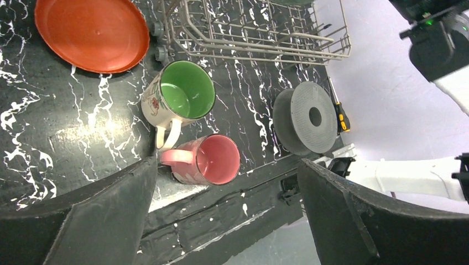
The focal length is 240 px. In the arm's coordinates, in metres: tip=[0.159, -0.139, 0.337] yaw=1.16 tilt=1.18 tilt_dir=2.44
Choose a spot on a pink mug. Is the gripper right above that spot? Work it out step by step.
Pink mug: pixel (204, 161)
Where the gripper would land: (119, 177)
Error right in the picture ≈ 0.156 m
Error up in the picture ≈ 0.037 m
Picture right, in the arm's axes = (cos(yaw), sin(yaw)) = (cos(1.16), sin(1.16)) = (0.399, 0.917)
Picture up, in the arm's axes = (-sin(yaw), cos(yaw)) = (-0.917, 0.399)
Move = error right * picture right + error up * picture up = 0.156 * (0.399, 0.917) + 0.037 * (-0.917, 0.399) = (0.028, 0.158) m
New position = tip + move = (0.159, -0.139) + (0.028, 0.158) = (0.187, 0.019) m
Distance to move = sqrt(0.028^2 + 0.158^2) = 0.160 m
Lined up (within 0.02 m)? 0.160 >= 0.02, so no
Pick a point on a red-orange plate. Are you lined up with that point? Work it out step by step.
Red-orange plate: pixel (93, 30)
Where the gripper would land: (119, 177)
Error right in the picture ≈ -0.069 m
Error up in the picture ≈ 0.258 m
Picture right, in the arm's axes = (cos(yaw), sin(yaw)) = (cos(1.16), sin(1.16)) = (0.399, 0.917)
Picture up, in the arm's axes = (-sin(yaw), cos(yaw)) = (-0.917, 0.399)
Move = error right * picture right + error up * picture up = -0.069 * (0.399, 0.917) + 0.258 * (-0.917, 0.399) = (-0.264, 0.040) m
New position = tip + move = (0.159, -0.139) + (-0.264, 0.040) = (-0.105, -0.099) m
Distance to move = sqrt((-0.264)^2 + 0.040^2) = 0.267 m
Lined up (within 0.02 m)? 0.267 >= 0.02, so no
